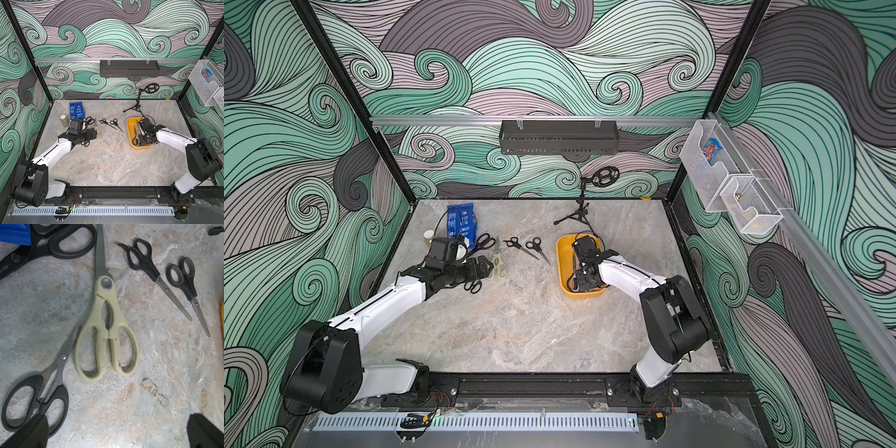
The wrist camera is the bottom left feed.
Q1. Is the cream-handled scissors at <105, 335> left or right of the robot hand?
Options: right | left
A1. left

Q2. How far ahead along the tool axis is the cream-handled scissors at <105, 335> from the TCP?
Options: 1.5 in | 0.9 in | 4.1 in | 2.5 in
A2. 4.1 in

